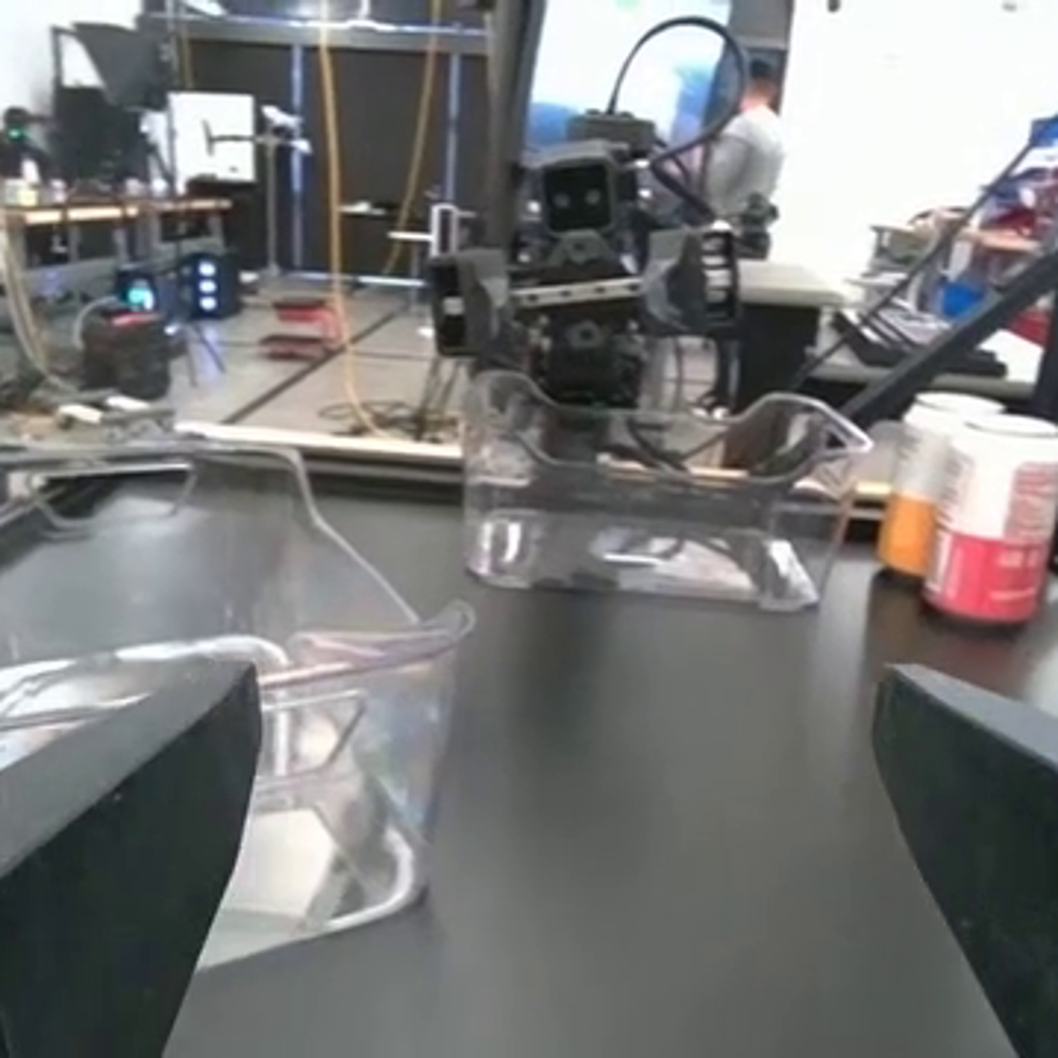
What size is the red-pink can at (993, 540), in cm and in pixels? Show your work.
Real span ≈ 12.9 cm
Opposite edges: (978, 620), (1018, 418)
Apparent span = √((1018 − 978)² + (620 − 418)²) = 206 px
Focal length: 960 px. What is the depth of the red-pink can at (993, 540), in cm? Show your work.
Distance = focal length × real span ÷ apparent span = 960 × 12.9 ÷ 206 = 60.1 cm
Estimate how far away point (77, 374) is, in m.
4.659
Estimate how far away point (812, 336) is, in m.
1.177
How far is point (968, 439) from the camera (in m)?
0.593
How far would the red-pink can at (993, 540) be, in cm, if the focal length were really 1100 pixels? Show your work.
Distance = focal length × real span ÷ apparent span = 1100 × 12.9 ÷ 206 = 68.9 cm
